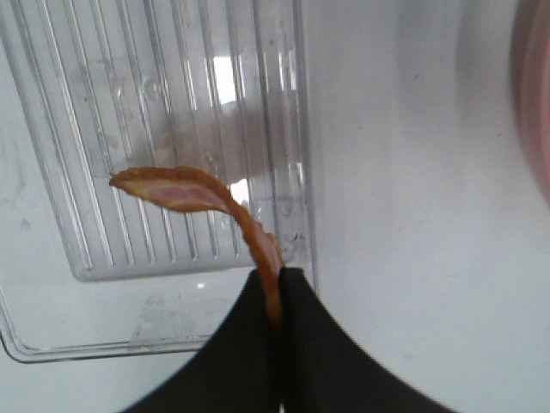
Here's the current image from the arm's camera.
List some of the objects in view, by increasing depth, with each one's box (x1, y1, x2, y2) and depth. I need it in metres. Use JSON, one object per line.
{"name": "pink plate", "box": [519, 0, 550, 200], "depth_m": 0.169}
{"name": "clear plastic tray", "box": [0, 0, 314, 361], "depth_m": 0.191}

